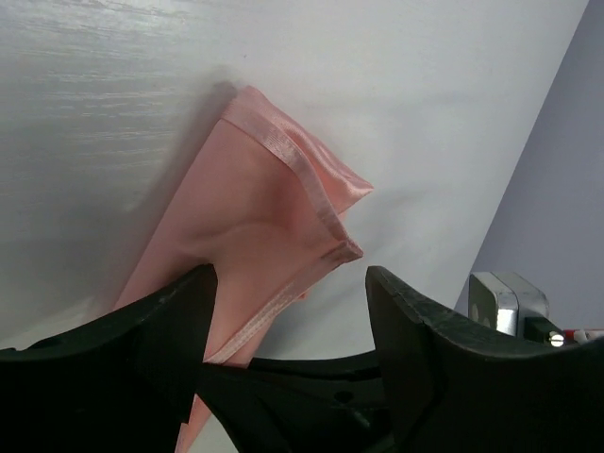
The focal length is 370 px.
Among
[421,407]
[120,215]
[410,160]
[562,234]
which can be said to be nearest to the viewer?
[421,407]

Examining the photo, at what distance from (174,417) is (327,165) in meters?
0.110

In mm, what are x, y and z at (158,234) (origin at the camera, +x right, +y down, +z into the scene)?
(-56, 1, 142)

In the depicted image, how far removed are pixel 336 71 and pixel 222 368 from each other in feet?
0.510

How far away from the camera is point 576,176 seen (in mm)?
464

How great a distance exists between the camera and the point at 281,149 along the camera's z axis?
0.144 meters

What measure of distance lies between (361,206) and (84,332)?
7.55 inches

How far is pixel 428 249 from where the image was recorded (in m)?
0.387

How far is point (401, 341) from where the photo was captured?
0.097 metres

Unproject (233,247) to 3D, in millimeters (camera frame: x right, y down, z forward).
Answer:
(-31, 7, 159)

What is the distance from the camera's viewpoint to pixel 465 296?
1.961 ft

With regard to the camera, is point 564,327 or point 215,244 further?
point 564,327

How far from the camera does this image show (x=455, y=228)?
42.1cm

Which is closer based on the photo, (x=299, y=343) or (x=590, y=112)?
(x=299, y=343)

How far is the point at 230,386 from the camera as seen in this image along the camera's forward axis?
18.1cm

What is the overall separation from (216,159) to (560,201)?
506mm

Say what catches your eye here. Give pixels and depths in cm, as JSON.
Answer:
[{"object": "napkin", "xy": [264, 208], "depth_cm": 15.5}]

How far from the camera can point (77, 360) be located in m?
0.060
